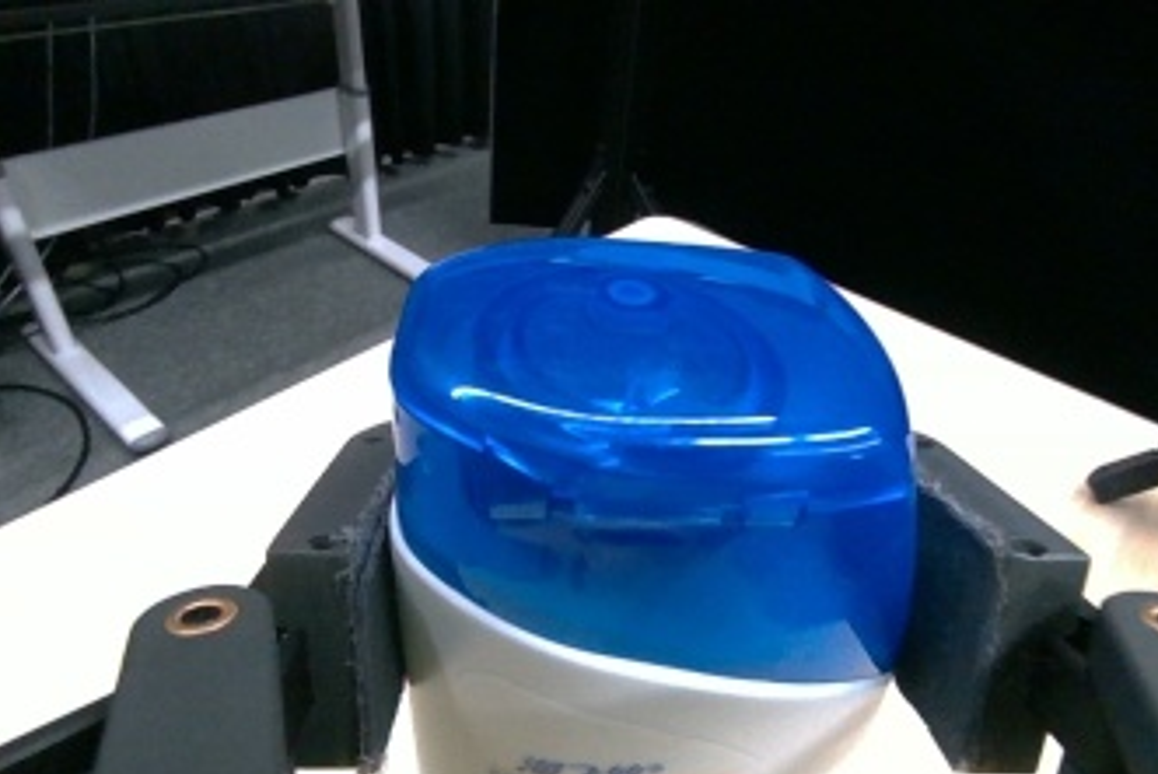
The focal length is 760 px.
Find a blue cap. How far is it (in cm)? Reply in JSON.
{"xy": [655, 492], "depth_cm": 6.5}
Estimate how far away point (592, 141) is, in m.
1.698
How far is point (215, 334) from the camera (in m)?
1.641
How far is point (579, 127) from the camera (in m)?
1.679
